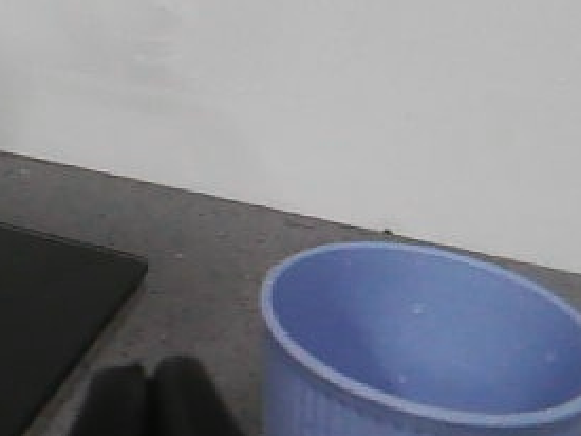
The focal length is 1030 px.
Q: What is the depth value of the spot at pixel (216, 307) in centimetres? Just the number.
A: 47.0
Q: Which sits further from the lens, the spot at pixel (216, 45) or the spot at pixel (212, 333)?
A: spot at pixel (216, 45)
Q: What distance separates the spot at pixel (505, 119) from the camera in centimetres? Just the number.
A: 54.5
